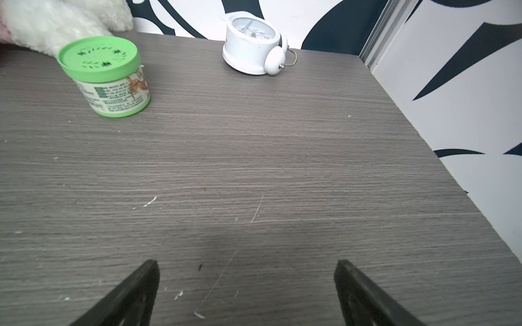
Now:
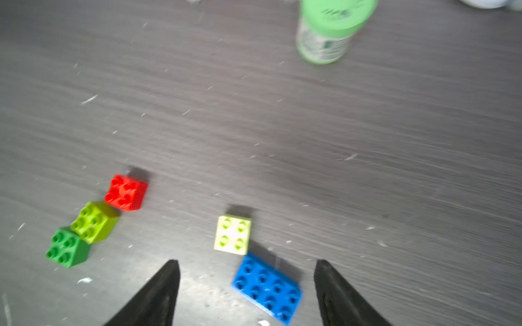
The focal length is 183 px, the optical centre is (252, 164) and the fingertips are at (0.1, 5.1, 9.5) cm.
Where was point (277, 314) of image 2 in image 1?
out of view
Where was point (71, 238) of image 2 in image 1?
out of view
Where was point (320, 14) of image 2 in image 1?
[79, 65]
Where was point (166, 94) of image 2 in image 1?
out of view
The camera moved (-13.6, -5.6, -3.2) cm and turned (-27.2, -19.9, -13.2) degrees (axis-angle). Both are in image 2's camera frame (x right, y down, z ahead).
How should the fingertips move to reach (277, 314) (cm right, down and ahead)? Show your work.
Match in image 1: out of view, so can't triangulate
Depth ≈ 16.9 cm
Right of the camera ≈ 2.3 cm
Down from the camera ≈ 13.0 cm
Offset = (right, down, depth) - fingertips = (2.3, 13.0, 16.9) - (0.1, 5.1, 9.5) = (2.2, 7.9, 7.4) cm
Would the fingertips close on that exact spot? no
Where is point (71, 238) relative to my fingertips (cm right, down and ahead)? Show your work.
Match in image 1: out of view, so can't triangulate
Depth ≈ 20.3 cm
Right of the camera ≈ -20.1 cm
Down from the camera ≈ 7.7 cm
Offset = (right, down, depth) - fingertips = (-20.1, 7.7, 20.3) - (0.1, 5.1, 9.5) = (-20.2, 2.6, 10.8) cm
Would the fingertips close on that exact spot? no
